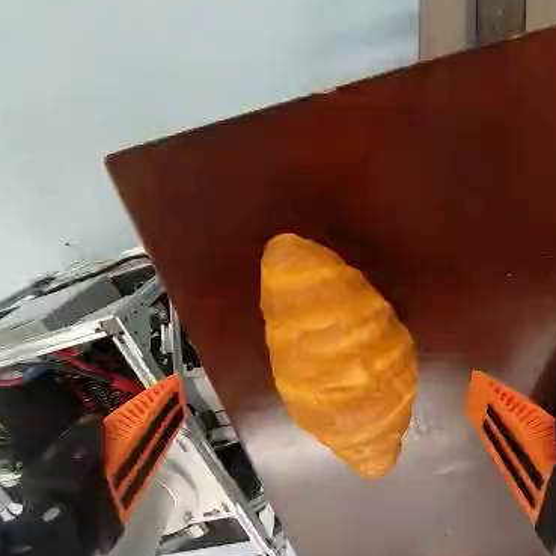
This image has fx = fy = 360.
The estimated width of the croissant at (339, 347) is 7 centimeters.
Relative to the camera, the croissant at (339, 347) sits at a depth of 15 centimeters.
